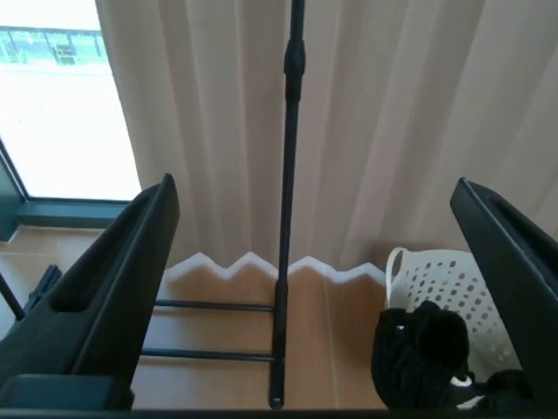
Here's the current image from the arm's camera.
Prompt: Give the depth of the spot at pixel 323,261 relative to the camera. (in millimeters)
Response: 1327 mm, roughly.

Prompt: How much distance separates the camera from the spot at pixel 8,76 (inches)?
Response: The spot at pixel 8,76 sits about 46 in away.

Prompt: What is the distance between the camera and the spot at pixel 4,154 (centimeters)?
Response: About 133 cm.

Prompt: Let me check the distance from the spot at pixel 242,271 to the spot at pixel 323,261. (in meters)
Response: Roughly 0.29 m in a straight line.

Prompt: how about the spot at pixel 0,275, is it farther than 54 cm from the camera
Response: yes

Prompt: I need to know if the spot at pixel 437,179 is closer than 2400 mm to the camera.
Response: yes

